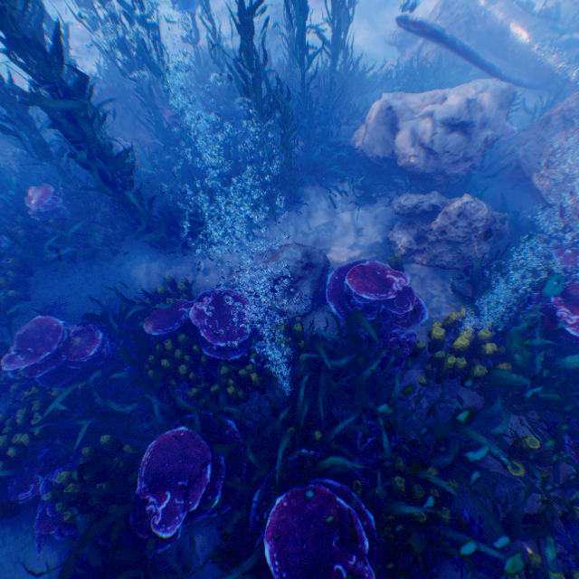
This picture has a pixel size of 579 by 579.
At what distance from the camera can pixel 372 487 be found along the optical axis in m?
3.61

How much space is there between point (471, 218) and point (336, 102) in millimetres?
5832

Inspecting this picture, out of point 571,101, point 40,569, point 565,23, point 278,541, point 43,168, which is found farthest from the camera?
point 565,23

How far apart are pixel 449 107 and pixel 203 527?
8609 mm

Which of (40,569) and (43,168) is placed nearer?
(40,569)

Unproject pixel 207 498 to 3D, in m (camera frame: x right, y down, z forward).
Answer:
(-1.01, 2.57, 3.57)

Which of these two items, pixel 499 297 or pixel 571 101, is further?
pixel 571 101

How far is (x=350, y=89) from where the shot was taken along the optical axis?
33.5 ft

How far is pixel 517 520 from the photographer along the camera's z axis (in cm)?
303

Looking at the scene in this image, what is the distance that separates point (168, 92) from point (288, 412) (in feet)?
26.3

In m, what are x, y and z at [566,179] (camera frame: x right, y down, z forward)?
(5.53, -2.19, 5.77)

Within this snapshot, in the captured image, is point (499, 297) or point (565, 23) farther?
point (565, 23)

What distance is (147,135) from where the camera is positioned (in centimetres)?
977

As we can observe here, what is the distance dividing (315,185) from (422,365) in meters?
5.73

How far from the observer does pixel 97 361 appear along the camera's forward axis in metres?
5.34

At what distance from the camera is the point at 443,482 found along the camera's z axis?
9.73ft

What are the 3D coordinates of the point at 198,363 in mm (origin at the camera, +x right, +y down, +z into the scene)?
(-1700, 1379, 5414)

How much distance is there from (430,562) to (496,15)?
15984mm

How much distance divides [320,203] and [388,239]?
2409 mm

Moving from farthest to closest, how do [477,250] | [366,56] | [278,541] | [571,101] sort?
[366,56], [571,101], [477,250], [278,541]

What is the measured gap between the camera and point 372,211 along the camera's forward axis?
784 cm

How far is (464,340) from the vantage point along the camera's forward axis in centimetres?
423

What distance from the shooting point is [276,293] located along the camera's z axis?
6387 mm
